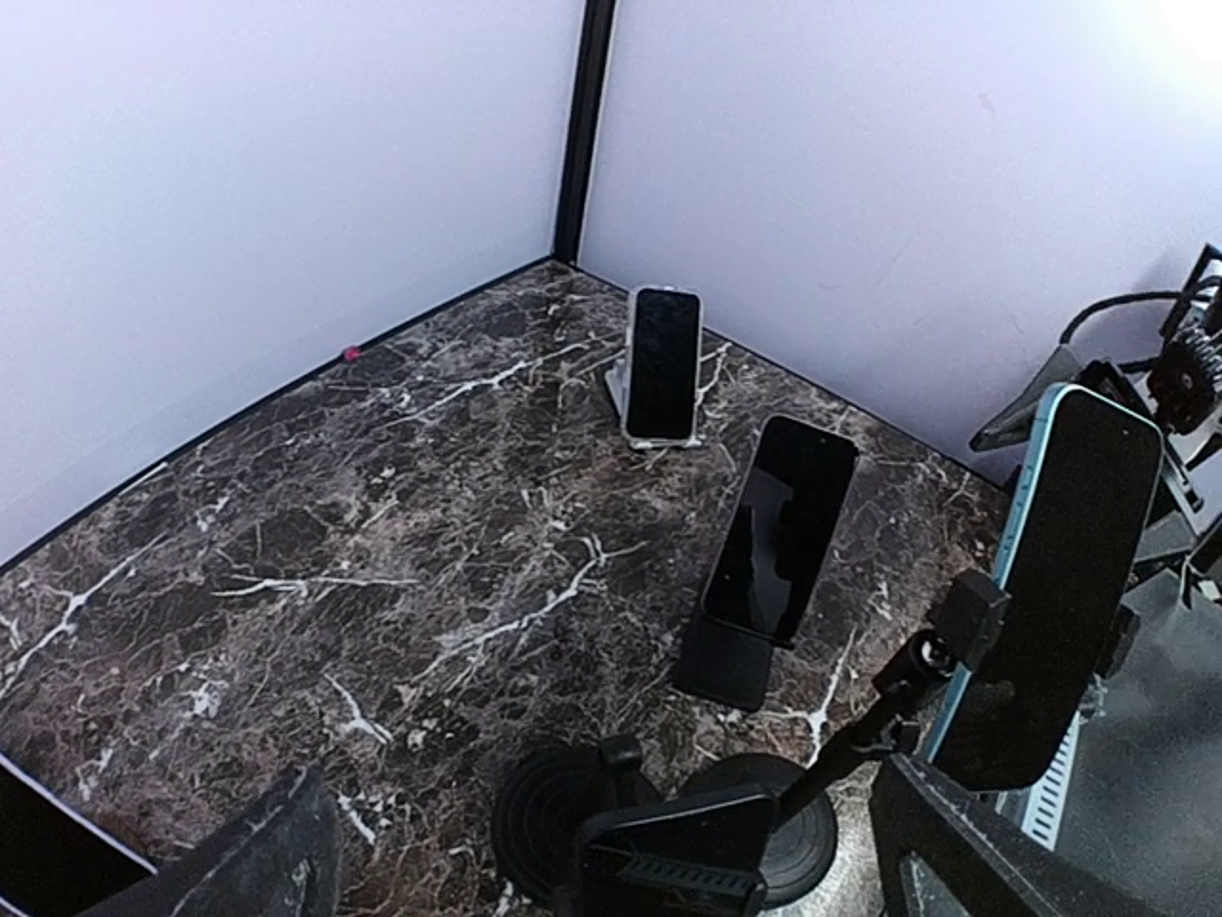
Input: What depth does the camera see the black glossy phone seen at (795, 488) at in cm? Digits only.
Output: 42.3
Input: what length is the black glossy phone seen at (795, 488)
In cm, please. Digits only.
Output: 14.3
